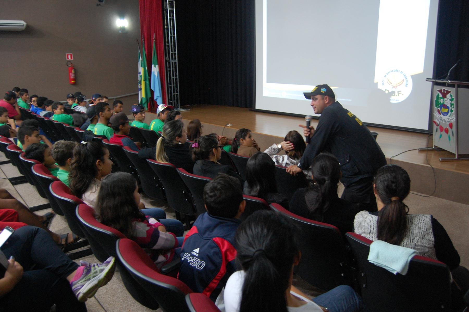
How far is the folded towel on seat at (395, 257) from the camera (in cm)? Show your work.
Endpoints: (371, 243), (416, 255)
Real span ≈ 17.8 cm
Span in the image = √((416 − 371)² + (255 − 243)²) = 47 px
Focal length ≈ 320 px
Distance = focal length × real span ÷ span in the image = 320 × 17.8 ÷ 47 = 121.2 cm
